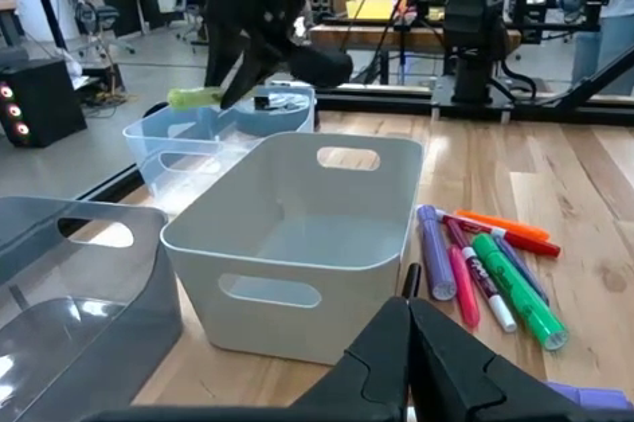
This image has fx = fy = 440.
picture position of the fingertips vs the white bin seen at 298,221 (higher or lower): lower
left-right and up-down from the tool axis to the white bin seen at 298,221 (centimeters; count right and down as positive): -9, 7
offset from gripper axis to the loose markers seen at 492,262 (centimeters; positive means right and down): 9, 8
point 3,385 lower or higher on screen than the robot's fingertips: lower
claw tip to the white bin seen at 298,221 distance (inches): 14
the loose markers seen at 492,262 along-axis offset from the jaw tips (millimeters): 238
